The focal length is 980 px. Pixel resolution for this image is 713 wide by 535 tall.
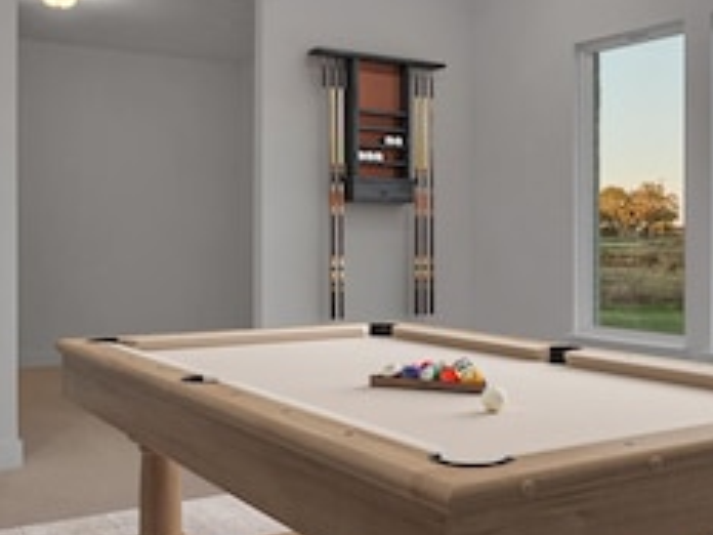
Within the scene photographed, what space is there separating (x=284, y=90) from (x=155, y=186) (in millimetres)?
3714

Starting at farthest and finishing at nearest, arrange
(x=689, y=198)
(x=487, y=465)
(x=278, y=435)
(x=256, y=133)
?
(x=256, y=133), (x=689, y=198), (x=278, y=435), (x=487, y=465)

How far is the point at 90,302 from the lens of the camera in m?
8.92

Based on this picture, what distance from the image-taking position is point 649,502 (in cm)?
160

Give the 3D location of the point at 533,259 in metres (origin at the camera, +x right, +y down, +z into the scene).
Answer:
(1.10, -0.05, 5.89)

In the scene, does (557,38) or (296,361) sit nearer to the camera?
(296,361)

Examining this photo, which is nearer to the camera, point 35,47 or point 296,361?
point 296,361

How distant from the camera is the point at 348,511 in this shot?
1683 mm

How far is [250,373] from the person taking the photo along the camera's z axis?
2.82 metres

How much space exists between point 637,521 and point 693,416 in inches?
21.6

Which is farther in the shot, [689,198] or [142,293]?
[142,293]

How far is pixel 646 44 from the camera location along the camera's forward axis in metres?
5.29

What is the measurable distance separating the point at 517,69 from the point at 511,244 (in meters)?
1.09

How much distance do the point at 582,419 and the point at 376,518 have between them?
2.15 feet

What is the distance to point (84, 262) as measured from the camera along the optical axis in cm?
888

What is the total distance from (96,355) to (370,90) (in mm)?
3234

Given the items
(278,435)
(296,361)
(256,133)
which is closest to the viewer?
(278,435)

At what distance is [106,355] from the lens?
301cm

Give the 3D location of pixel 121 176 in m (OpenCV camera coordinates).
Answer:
(-2.03, -0.81, 9.00)

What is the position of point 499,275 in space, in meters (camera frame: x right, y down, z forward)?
(0.93, 0.05, 6.17)

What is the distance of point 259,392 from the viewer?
241 centimetres

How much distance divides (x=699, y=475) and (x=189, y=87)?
8079 mm

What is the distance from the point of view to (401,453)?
64.4 inches
